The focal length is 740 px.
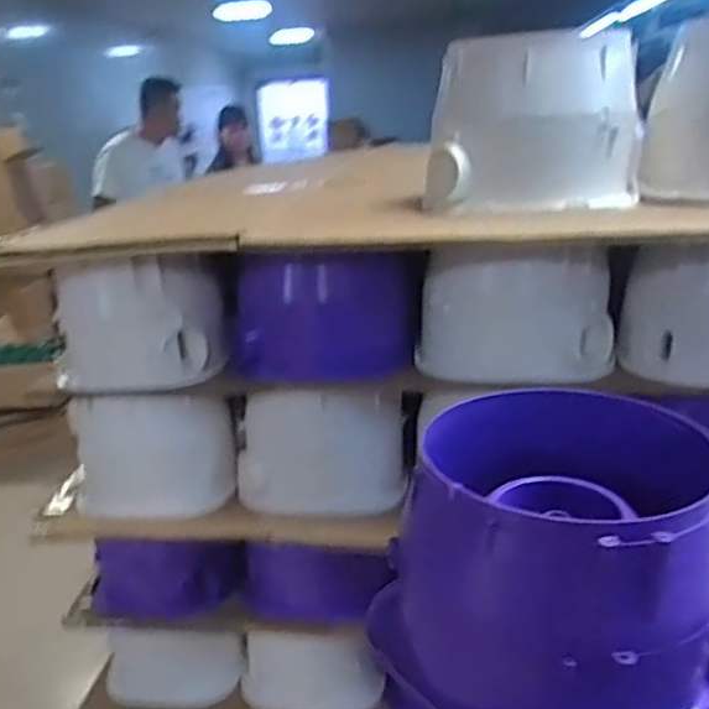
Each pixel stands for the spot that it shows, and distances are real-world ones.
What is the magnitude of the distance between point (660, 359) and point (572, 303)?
7.1 centimetres

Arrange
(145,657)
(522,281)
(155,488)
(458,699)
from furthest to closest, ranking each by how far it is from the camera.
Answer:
(145,657) → (155,488) → (522,281) → (458,699)

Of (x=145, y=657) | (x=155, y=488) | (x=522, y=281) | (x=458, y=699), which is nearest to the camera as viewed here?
(x=458, y=699)

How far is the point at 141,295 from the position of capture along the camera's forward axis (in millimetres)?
536

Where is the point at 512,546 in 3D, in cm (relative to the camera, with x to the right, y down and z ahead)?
(5.4, 6.7, 25.4)

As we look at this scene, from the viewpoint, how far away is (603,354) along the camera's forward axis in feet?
1.733

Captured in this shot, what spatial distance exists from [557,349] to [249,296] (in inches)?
8.70

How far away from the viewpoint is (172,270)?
1.786ft

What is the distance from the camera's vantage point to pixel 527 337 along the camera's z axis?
524 mm

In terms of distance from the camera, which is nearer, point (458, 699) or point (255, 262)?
point (458, 699)

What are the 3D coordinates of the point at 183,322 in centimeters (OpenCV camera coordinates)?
(-12.8, -2.2, 54.7)

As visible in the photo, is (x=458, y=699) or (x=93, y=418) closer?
(x=458, y=699)

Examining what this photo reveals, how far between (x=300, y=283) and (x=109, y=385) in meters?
0.166

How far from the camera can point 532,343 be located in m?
0.524

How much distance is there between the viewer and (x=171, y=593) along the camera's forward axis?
24.26 inches

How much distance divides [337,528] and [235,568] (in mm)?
145

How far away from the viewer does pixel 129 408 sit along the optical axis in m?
0.564

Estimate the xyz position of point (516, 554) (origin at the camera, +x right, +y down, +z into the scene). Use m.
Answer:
(0.056, 0.070, 0.254)

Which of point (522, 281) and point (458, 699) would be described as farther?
point (522, 281)

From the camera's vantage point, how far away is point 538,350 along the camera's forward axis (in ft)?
1.718

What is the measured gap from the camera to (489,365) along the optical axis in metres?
0.533

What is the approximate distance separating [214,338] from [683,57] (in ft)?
1.172
